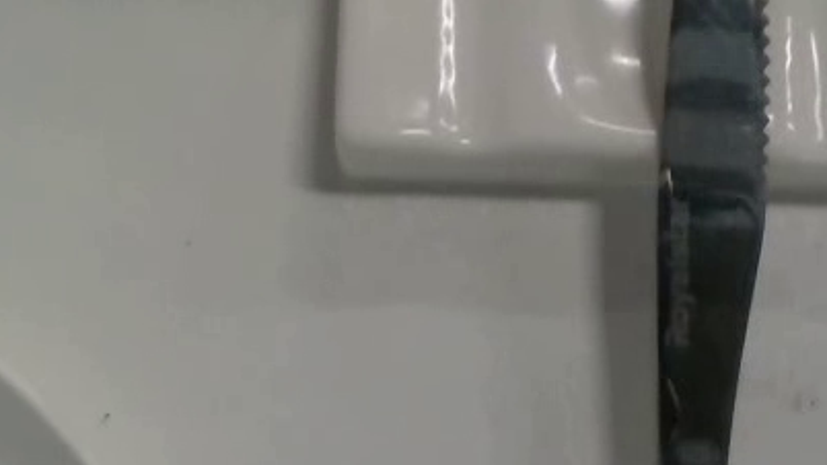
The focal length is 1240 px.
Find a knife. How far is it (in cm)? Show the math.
Location: (712, 130)
Endpoints: (658, 297), (749, 299)
Apparent size = √((749 - 658)² + (299 - 297)²) = 91 px
Real size ≈ 1.5 cm
Distance from the camera = focal length · real size / apparent size = 1240 · 1.5 / 91 = 20.4 cm
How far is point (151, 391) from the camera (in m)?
0.214
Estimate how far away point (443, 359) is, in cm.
21.7
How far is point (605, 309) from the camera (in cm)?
22.0
